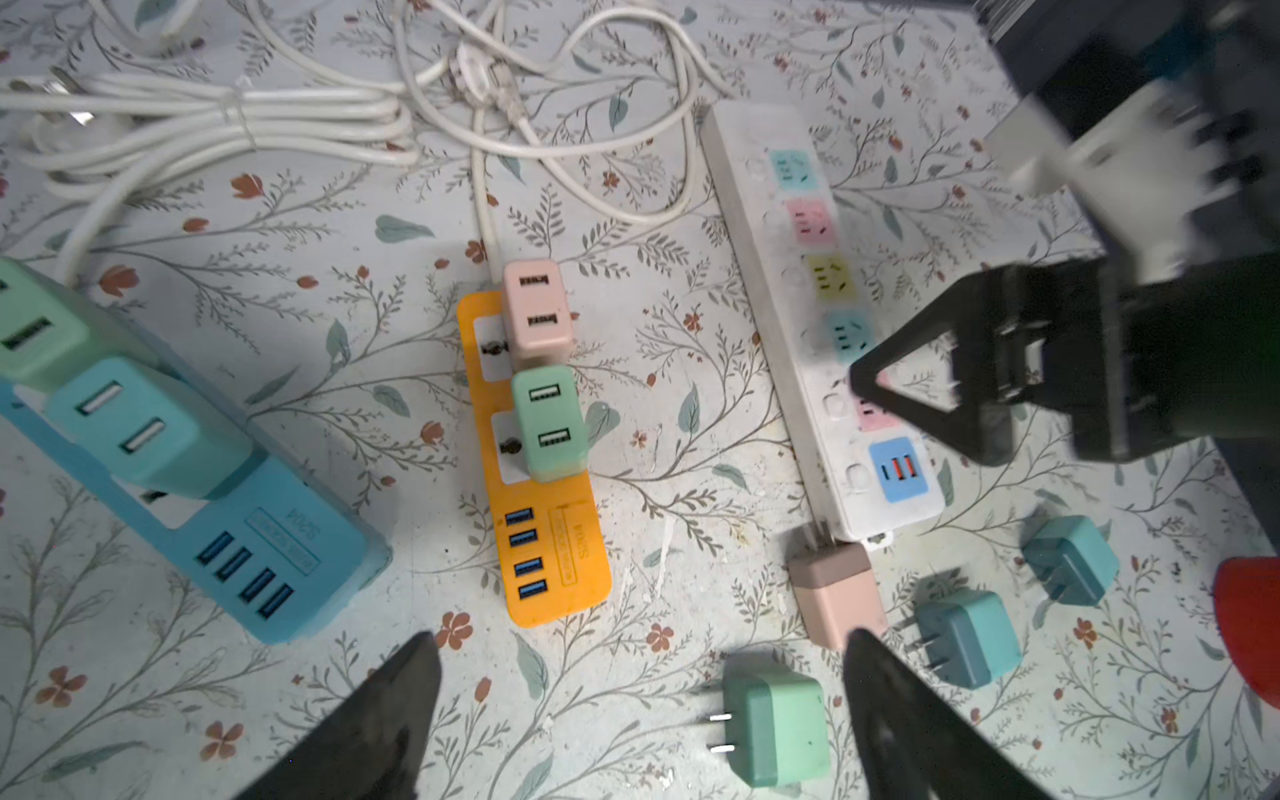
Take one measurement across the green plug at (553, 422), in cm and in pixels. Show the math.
Real span ≈ 2.5 cm
Opposite edges: (520, 429), (583, 416)
Apparent span = √((583 - 520)² + (429 - 416)²) = 64 px
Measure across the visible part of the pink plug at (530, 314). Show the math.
Real span ≈ 2.7 cm
Opposite edges: (506, 318), (568, 309)
Apparent span = √((568 - 506)² + (318 - 309)²) = 63 px
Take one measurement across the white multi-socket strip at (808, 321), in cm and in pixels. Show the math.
Real span ≈ 7.6 cm
Opposite edges: (762, 338), (864, 301)
Apparent span = √((864 - 762)² + (338 - 301)²) = 109 px
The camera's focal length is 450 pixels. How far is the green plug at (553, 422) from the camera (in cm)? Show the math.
Depth = focal length × real span / apparent span = 450 × 2.5 / 64 = 17.6 cm
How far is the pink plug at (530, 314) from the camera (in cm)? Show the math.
Depth = focal length × real span / apparent span = 450 × 2.7 / 63 = 19.3 cm
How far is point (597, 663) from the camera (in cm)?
23.2
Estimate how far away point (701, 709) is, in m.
0.239
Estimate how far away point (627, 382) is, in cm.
28.0
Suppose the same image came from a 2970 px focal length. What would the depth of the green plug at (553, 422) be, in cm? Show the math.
Depth = focal length × real span / apparent span = 2970 × 2.5 / 64 = 116.0 cm
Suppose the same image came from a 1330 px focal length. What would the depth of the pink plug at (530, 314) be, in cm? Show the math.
Depth = focal length × real span / apparent span = 1330 × 2.7 / 63 = 57.0 cm
